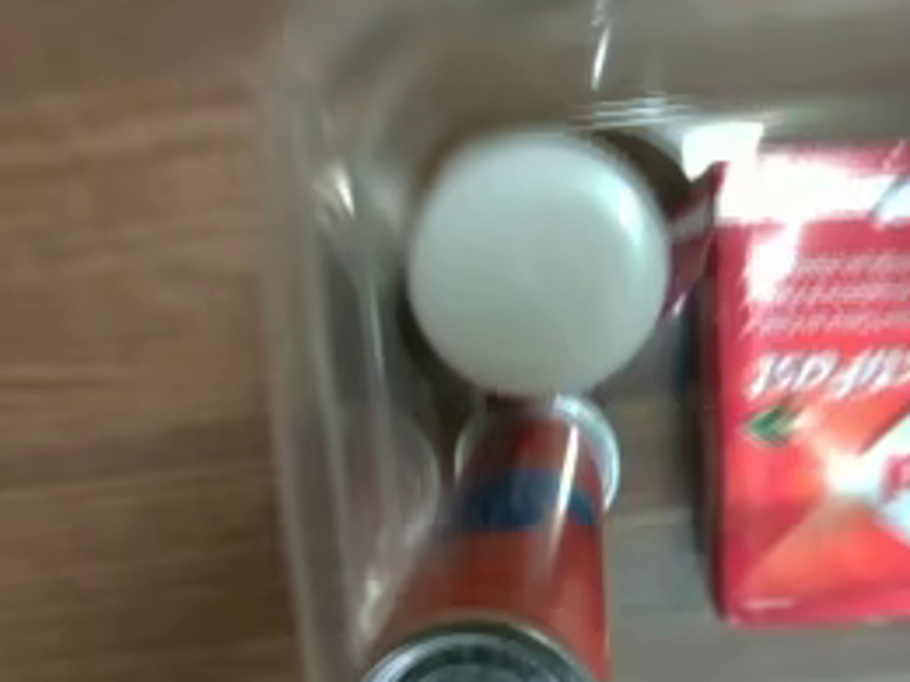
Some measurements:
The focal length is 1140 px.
I'd like to know the width of the white cap located at (544, 236). Measure in cm. Leave out the unit. 2.8
Based on this photo, what's the distance between the red box located at (901, 361) and the white cap located at (544, 236), in cm? Leave out the unit. 10.6
Tell me how far into the scene the red box located at (901, 361) sits, measured from the camera. Measure in cm. Leave out the unit. 20.6
